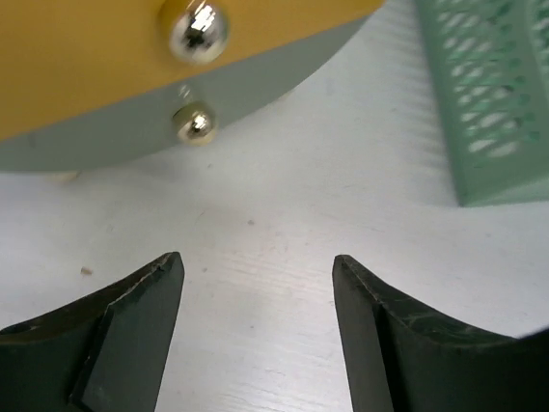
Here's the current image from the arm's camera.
the point at column 23, row 308 distance to camera: 8.5 inches
farther object (the point at column 519, row 281 | the point at column 50, row 198): the point at column 519, row 281
distance from camera to the point at column 328, row 161: 10.9 inches
depth to the point at column 387, row 83: 12.0 inches
distance the point at column 387, row 83 to the point at column 302, row 270: 6.5 inches
